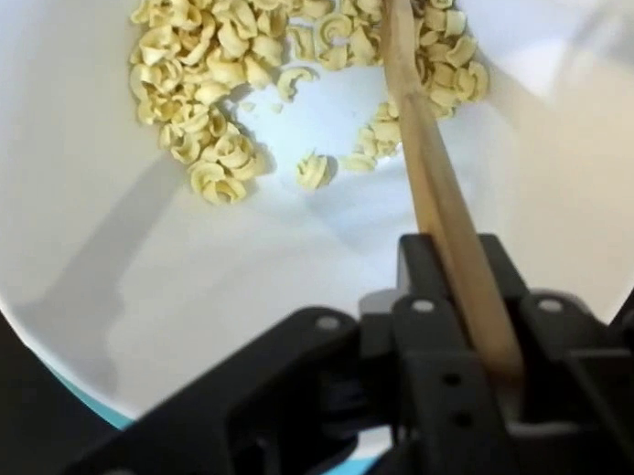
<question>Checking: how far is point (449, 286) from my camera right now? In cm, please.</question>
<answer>14.1 centimetres</answer>
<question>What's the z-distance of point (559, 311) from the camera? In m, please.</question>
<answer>0.126 metres</answer>
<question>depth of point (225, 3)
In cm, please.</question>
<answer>26.9 centimetres</answer>
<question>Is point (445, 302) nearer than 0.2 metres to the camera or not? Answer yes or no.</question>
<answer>Yes</answer>
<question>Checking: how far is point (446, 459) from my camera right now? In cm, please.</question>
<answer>8.2 centimetres</answer>
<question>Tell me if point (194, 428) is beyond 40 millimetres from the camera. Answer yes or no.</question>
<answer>Yes</answer>
